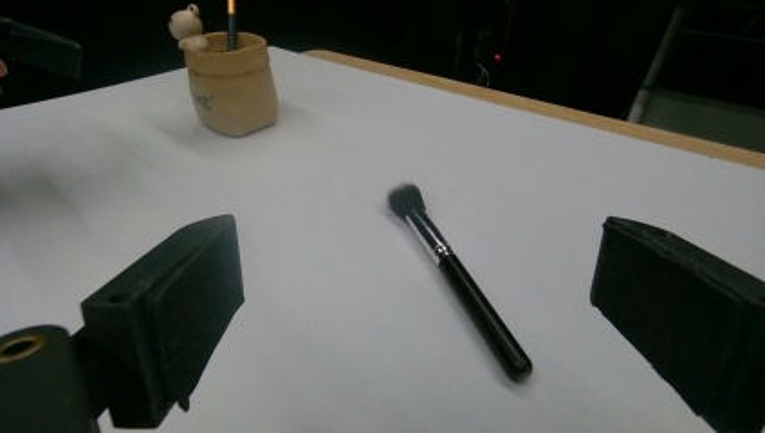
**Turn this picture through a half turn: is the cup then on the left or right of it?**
Right.

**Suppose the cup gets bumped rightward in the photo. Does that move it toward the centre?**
Yes.

